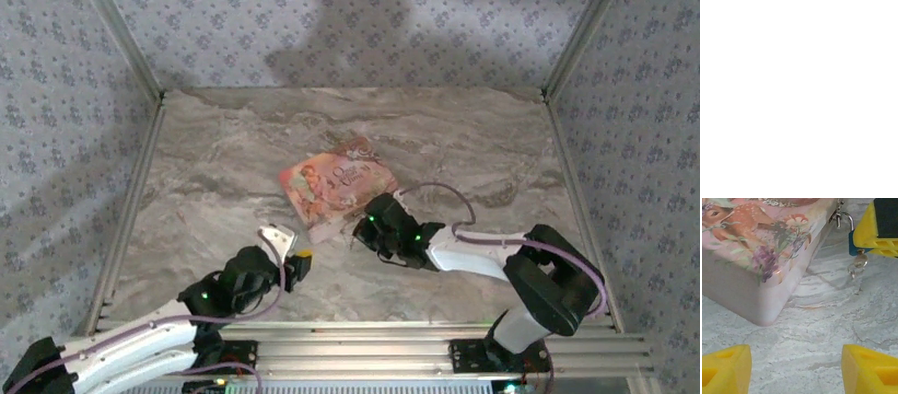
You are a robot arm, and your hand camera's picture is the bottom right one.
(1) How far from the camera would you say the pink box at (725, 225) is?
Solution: I'd say 15.6 centimeters.
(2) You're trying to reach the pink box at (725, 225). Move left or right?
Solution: It's left for the pink box at (725, 225).
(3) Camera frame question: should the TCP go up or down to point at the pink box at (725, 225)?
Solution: Up, in the camera frame.
